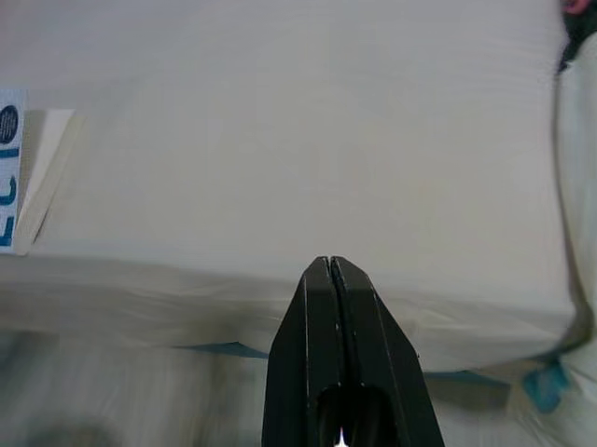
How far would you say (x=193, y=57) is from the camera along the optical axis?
1.328 ft

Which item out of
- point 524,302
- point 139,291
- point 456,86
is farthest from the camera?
point 456,86

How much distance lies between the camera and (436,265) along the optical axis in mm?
289

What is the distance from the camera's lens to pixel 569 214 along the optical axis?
0.29 m

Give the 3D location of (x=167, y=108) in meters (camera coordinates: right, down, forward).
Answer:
(-0.134, -0.112, 0.373)

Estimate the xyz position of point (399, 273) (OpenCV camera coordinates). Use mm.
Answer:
(75, 41, 289)

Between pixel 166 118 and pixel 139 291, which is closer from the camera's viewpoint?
pixel 139 291

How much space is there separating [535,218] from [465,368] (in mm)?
144

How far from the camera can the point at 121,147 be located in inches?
13.97

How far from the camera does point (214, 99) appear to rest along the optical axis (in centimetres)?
37.5

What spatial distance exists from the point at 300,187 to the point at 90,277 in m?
0.20

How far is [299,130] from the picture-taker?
35.0cm

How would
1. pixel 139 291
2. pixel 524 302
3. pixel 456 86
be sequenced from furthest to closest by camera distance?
1. pixel 456 86
2. pixel 139 291
3. pixel 524 302

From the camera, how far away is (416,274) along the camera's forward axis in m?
0.29

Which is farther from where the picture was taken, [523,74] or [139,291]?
[523,74]

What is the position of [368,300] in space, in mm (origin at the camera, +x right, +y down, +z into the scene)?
(15, 18, 82)

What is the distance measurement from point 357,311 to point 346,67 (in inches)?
13.88

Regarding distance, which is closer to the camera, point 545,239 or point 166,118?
point 545,239

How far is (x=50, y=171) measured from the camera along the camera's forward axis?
342 mm

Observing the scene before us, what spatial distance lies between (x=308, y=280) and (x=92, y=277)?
29.5 cm

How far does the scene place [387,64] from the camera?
1.253 feet

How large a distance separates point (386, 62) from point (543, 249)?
0.23 metres

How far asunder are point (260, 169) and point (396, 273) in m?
0.15
